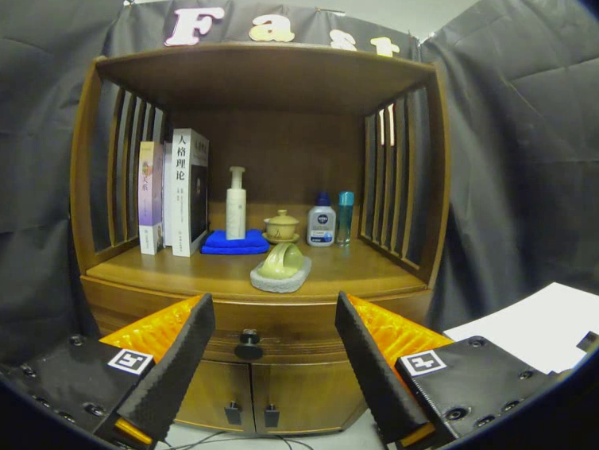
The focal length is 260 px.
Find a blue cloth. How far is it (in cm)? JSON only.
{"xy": [239, 246], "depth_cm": 50.5}
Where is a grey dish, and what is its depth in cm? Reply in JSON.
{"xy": [282, 272], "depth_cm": 33.6}
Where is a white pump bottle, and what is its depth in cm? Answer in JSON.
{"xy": [236, 203], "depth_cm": 55.6}
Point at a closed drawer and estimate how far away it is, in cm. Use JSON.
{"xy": [293, 327], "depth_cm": 30.8}
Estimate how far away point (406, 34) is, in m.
1.272
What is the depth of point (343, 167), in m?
0.673
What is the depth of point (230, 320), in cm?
30.4
